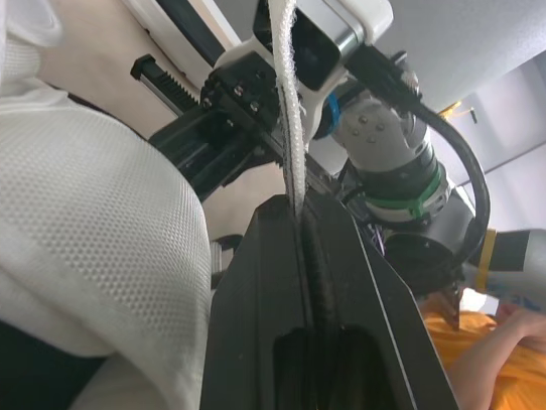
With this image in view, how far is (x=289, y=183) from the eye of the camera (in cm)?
8.2

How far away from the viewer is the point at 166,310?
0.274 ft

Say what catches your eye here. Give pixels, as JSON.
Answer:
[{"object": "thin white strap", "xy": [290, 81]}]

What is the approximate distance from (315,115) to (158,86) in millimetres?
83

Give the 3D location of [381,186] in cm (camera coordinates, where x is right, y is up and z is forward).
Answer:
(7.9, 1.4, 29.5)

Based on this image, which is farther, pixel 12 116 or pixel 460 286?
pixel 460 286

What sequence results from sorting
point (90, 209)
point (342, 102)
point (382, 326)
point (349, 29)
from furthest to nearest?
point (342, 102), point (349, 29), point (90, 209), point (382, 326)

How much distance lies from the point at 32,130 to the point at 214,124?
9.6cm

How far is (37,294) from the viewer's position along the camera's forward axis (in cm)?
7.7

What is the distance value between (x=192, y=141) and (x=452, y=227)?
0.22 metres

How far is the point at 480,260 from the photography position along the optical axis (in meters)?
0.30

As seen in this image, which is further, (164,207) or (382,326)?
(164,207)

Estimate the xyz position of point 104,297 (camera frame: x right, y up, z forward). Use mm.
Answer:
(-33, -18, 77)

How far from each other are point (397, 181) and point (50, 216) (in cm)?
24.7

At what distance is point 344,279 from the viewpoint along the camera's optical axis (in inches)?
2.44

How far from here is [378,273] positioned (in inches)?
2.64

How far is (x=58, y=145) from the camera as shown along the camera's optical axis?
94mm

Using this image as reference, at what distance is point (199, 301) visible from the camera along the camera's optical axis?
9.5cm
